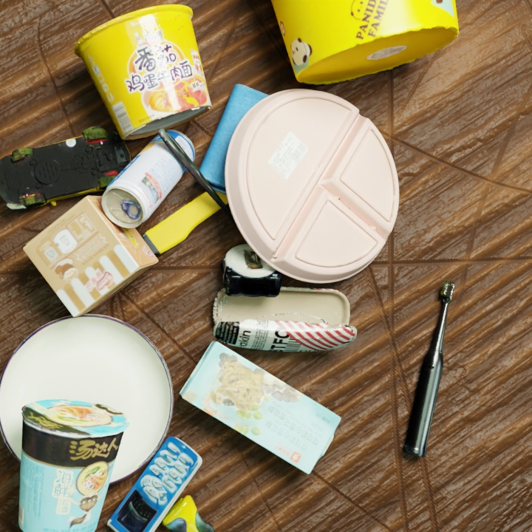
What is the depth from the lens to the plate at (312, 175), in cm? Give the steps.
Opposite edges: (311, 89), (312, 283)
True size across the view ~ 22.3 cm
Apparent size = sqrt((312 - 311)**2 + (283 - 89)**2) = 194 px
Focal length ~ 680 px
Depth = focal length * true size / apparent size = 680 * 22.3 / 194 = 78.2 cm
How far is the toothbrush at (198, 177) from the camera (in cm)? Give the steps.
Opposite edges: (158, 129), (231, 215)
True size across the view ~ 12.7 cm
Apparent size = sqrt((231 - 158)**2 + (215 - 129)**2) = 113 px
Depth = focal length * true size / apparent size = 680 * 12.7 / 113 = 76.4 cm
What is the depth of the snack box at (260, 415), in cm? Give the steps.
Opposite edges: (194, 367), (328, 448)
True size across the view ~ 17.9 cm
Apparent size = sqrt((328 - 194)**2 + (448 - 367)**2) = 157 px
Depth = focal length * true size / apparent size = 680 * 17.9 / 157 = 77.5 cm
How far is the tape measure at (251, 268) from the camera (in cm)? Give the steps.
Opposite edges: (222, 275), (281, 275)
True size across the view ~ 6.8 cm
Apparent size = 281 - 222 = 59 px
Depth = focal length * true size / apparent size = 680 * 6.8 / 59 = 78.4 cm
